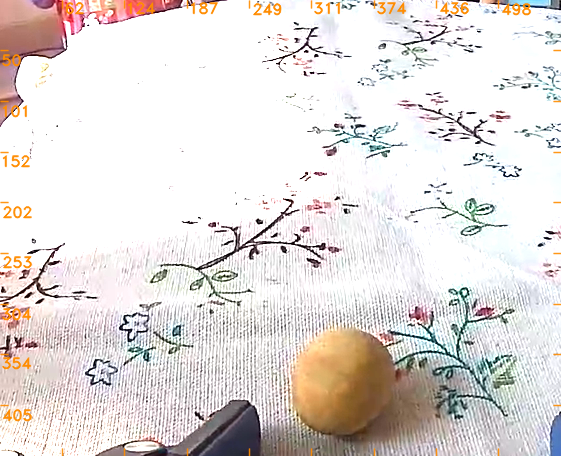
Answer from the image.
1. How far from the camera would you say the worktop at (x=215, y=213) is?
Approx. 24.2 cm
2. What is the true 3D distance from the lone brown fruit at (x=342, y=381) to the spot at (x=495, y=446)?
Approx. 4.3 cm
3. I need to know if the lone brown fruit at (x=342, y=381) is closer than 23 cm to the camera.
Yes
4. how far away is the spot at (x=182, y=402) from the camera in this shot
Approx. 17.2 cm
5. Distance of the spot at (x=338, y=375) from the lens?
Approx. 15.3 cm
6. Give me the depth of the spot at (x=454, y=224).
Approx. 22.8 cm
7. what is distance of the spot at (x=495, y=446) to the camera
Approx. 15.2 cm
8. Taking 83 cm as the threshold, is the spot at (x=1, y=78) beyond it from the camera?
Yes
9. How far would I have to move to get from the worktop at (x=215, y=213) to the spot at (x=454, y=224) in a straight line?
Approx. 8.7 cm
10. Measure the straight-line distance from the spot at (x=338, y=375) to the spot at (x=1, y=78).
Approx. 143.3 cm
